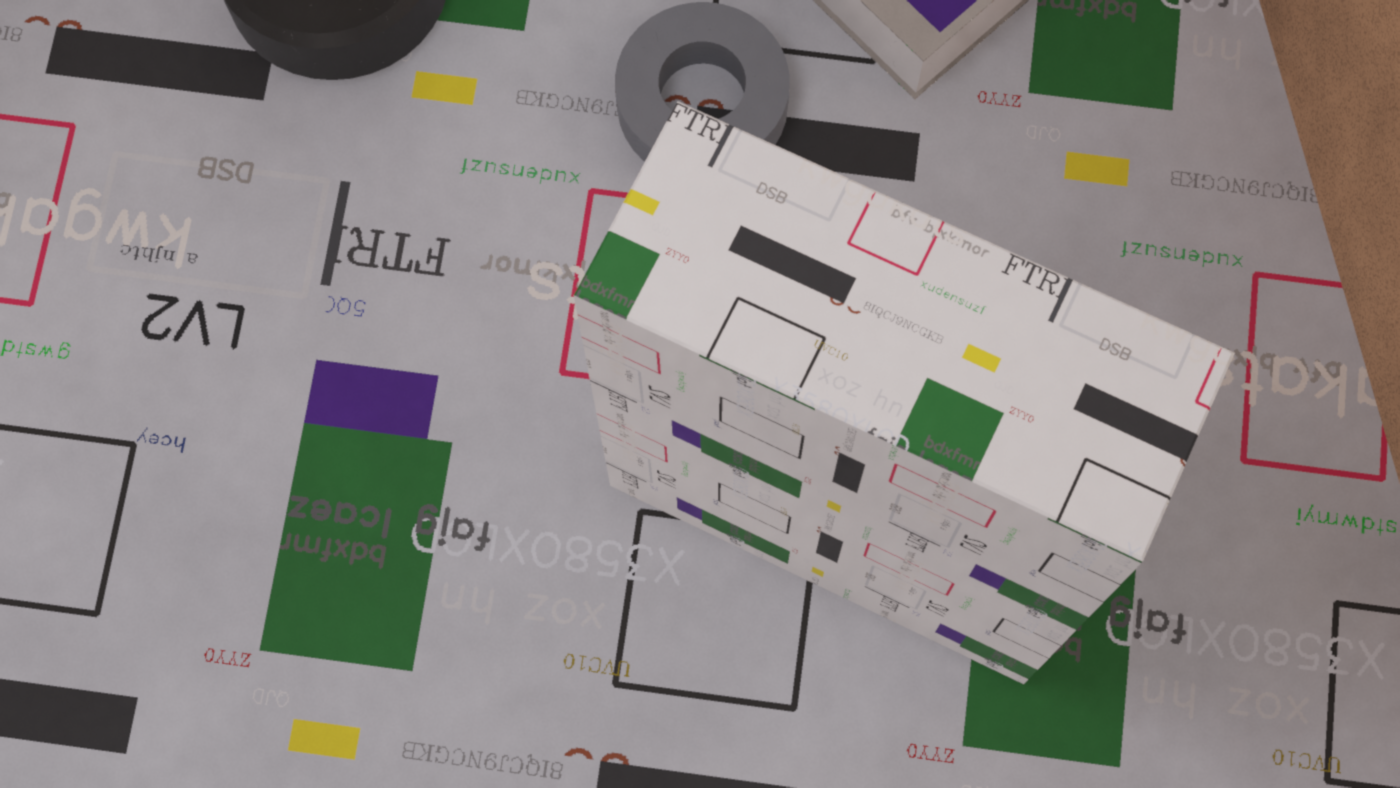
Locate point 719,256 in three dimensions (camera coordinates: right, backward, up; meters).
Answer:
(0.005, -0.547, 0.036)

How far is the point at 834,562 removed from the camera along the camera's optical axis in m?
0.689

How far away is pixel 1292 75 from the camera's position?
777 mm

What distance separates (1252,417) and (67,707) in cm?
42.7

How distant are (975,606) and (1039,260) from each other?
0.167 meters

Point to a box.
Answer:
[882, 395]

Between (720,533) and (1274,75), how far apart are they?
27.3 centimetres

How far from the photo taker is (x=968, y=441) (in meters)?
0.533

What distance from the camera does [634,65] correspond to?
2.528 ft

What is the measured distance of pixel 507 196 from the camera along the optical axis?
0.777 metres

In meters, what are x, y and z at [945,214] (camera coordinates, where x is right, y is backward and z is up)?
(0.090, -0.774, 0.066)

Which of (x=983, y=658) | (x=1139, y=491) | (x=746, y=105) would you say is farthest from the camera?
(x=746, y=105)

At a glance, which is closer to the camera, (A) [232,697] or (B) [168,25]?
(A) [232,697]

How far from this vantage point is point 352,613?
734 mm

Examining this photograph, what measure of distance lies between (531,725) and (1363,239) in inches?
13.19

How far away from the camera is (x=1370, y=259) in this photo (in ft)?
2.407

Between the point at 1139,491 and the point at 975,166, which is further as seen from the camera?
the point at 975,166

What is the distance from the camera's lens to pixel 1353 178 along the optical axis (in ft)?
2.413
